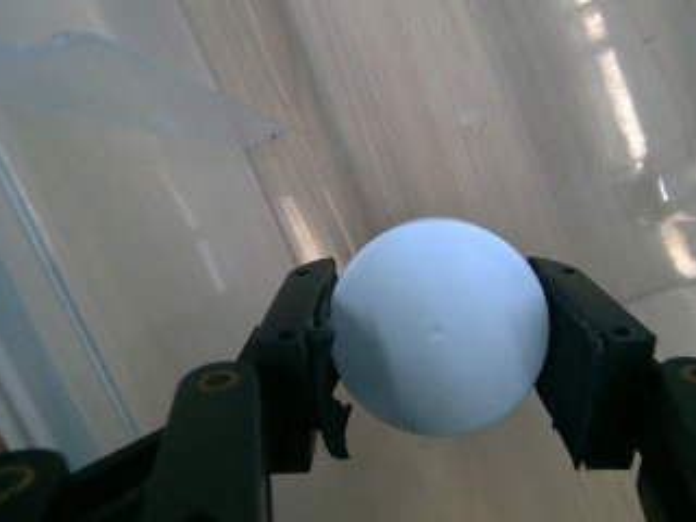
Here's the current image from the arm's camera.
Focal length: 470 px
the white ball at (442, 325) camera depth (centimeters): 8.4
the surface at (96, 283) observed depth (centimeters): 16.7
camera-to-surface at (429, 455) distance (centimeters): 16.1
